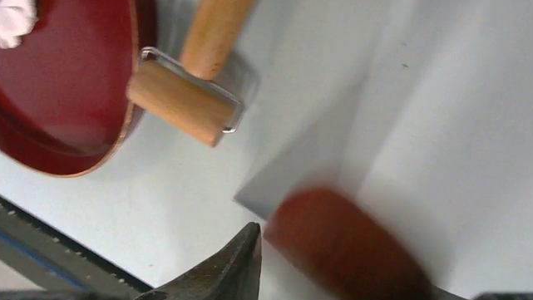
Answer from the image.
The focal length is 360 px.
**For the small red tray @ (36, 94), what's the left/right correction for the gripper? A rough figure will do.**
Left 237 mm.

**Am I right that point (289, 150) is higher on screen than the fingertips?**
Yes.

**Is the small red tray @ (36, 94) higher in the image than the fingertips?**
Yes.

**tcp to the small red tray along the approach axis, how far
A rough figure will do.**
Approx. 185 mm.

